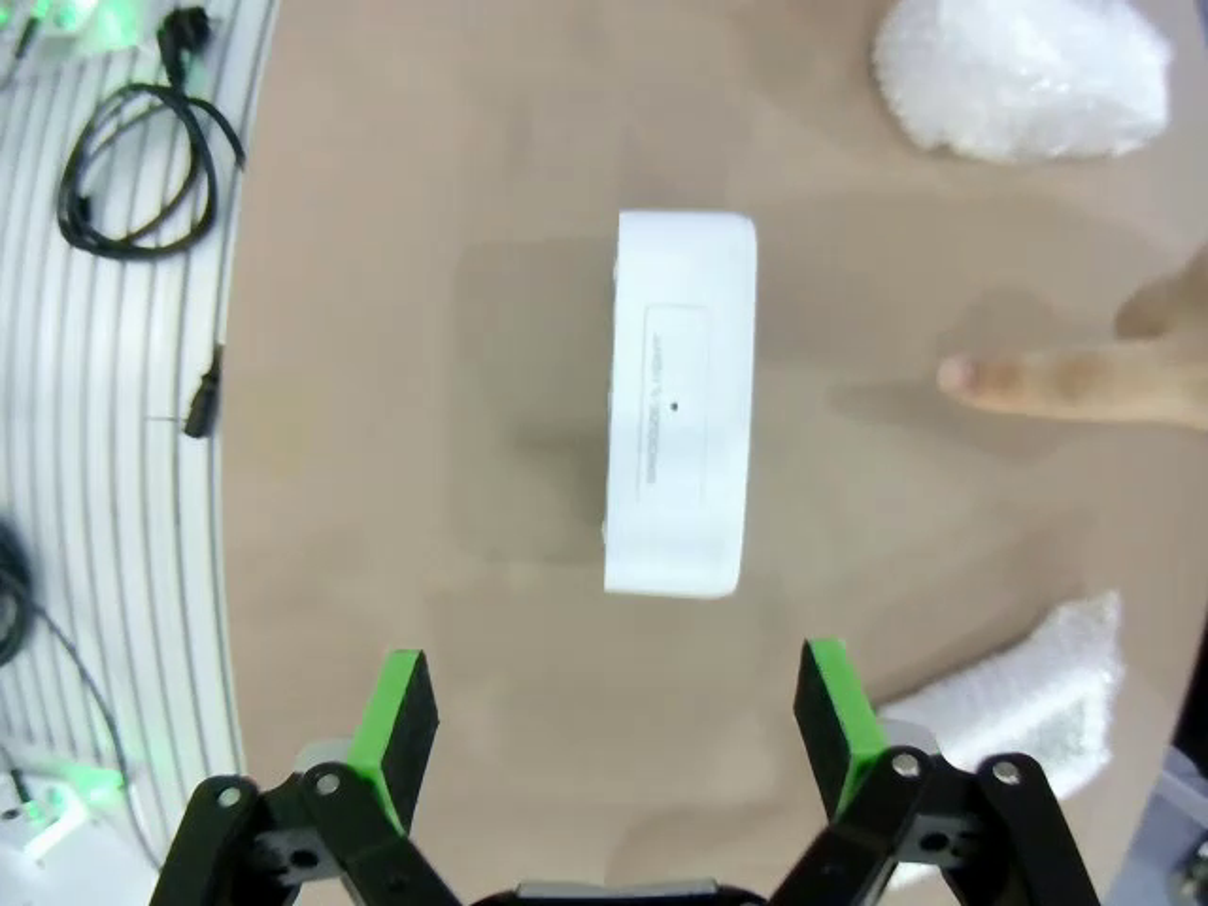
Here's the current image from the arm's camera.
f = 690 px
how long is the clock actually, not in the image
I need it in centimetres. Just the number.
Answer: 13
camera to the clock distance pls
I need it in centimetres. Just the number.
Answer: 22
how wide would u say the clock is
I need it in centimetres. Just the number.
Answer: 5
